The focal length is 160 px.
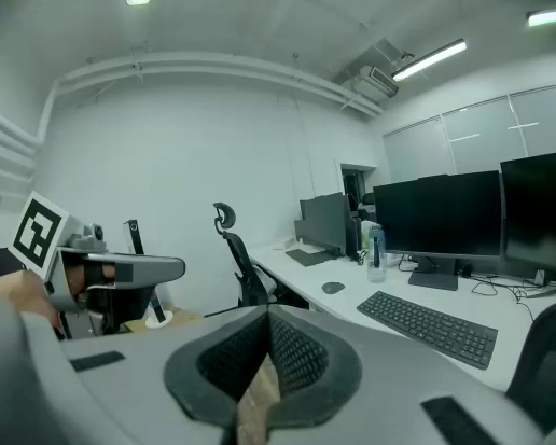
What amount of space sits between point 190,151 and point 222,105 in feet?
2.452

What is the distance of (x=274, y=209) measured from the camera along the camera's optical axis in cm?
194.0

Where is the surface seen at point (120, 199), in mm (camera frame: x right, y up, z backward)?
(-1538, 237, -1191)

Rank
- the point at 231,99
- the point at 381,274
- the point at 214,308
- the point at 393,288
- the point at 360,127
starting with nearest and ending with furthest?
1. the point at 393,288
2. the point at 381,274
3. the point at 214,308
4. the point at 231,99
5. the point at 360,127

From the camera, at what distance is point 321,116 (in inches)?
93.64

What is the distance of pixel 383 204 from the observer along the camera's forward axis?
688 millimetres

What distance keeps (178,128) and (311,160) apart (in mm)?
1745

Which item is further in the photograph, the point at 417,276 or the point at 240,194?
the point at 240,194

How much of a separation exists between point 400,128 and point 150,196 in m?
3.898

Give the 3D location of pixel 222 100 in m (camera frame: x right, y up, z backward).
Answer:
(-0.668, 1.516, -1.687)

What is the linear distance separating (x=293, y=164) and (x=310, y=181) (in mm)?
340

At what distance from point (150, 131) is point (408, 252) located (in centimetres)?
233.6

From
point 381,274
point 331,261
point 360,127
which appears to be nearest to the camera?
point 381,274

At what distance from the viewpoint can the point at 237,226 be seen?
173.2 cm

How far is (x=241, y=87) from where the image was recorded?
1.804 meters

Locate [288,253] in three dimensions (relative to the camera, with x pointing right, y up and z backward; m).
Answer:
(0.086, -0.261, -1.339)

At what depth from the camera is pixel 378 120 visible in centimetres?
268.0

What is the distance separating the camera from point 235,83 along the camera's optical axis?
1769mm

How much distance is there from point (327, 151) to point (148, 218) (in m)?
2.521

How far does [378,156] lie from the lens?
2877 mm

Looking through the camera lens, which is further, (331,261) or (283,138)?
(283,138)

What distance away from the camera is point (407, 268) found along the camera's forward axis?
0.690m

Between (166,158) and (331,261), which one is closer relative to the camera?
(331,261)
